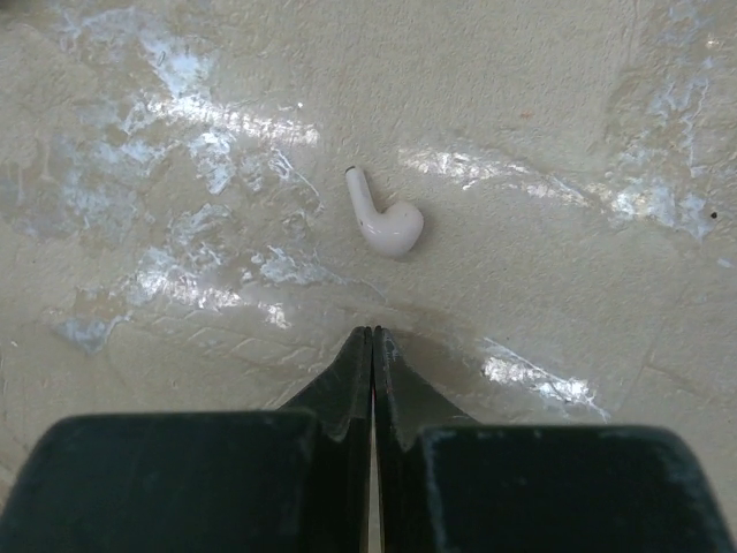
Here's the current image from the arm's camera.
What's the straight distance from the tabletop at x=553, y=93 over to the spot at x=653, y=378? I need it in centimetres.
9.5 cm.
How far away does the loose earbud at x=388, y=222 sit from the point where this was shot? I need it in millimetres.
135 mm.
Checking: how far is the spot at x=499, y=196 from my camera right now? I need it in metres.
0.142 m.
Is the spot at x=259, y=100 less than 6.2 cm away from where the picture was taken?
No.
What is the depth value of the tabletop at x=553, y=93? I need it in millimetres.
137 mm.
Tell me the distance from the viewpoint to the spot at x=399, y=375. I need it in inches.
4.0 in.
